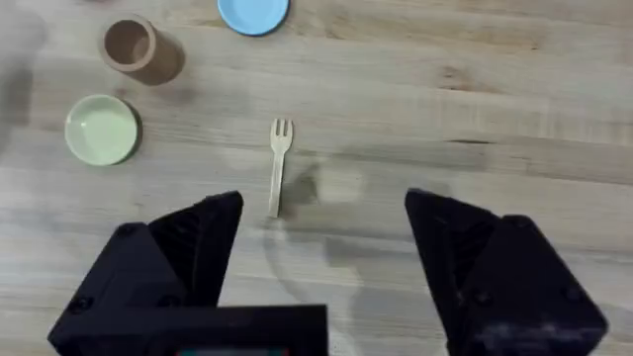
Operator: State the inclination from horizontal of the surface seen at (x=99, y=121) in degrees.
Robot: 2°
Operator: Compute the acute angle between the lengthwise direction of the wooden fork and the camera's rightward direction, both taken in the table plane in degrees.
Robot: 89°
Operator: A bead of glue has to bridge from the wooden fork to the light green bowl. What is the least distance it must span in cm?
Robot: 14.7 centimetres
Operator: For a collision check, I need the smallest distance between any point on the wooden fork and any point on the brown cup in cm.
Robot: 11.9 centimetres
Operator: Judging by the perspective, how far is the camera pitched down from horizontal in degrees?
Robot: 89°
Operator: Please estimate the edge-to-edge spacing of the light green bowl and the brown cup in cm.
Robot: 3.2 centimetres
